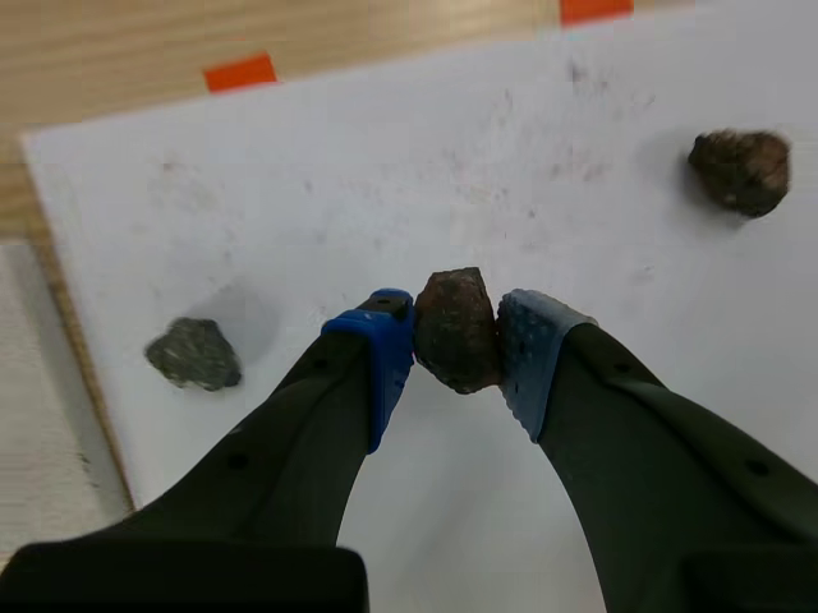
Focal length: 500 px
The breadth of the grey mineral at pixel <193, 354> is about 24 mm.
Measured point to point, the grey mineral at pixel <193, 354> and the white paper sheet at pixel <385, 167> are 77 mm apart.
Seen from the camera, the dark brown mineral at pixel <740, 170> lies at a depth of 130 mm.
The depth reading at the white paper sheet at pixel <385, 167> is 149 mm.
